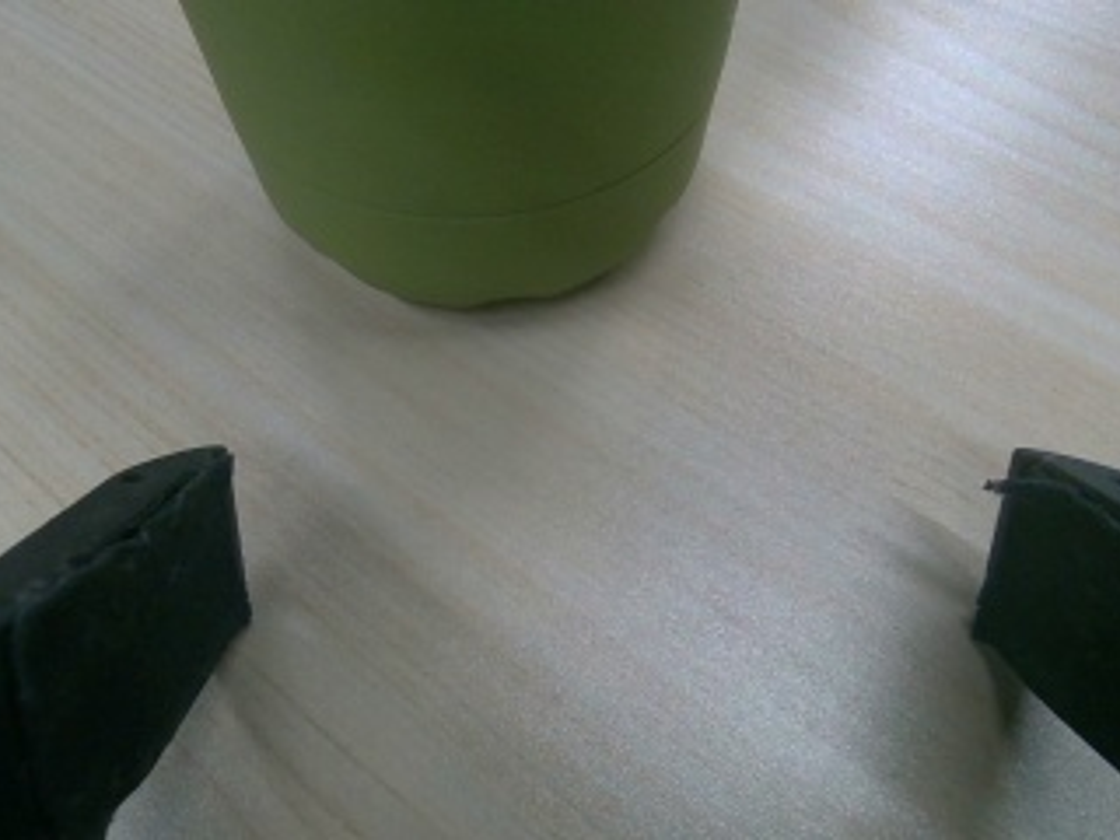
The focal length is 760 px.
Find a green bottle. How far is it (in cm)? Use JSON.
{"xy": [470, 131], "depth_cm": 8.0}
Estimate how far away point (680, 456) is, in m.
0.107
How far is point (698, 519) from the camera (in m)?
0.103
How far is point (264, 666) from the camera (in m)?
0.094
